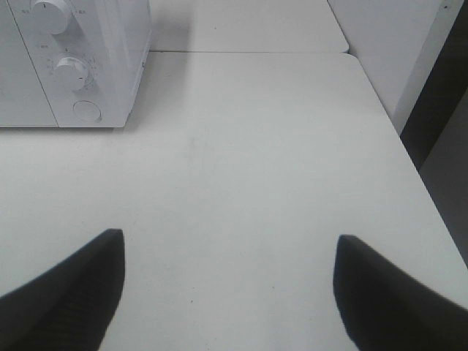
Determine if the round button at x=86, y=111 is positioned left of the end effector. yes
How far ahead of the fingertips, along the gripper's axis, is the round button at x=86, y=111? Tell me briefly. 0.391 m more.
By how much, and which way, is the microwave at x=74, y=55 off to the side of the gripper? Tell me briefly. 0.185 m left or so.
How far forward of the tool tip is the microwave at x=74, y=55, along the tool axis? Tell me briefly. I'd say 0.357 m.
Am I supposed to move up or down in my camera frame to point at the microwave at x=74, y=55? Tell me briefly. Up, toward the microwave at x=74, y=55.
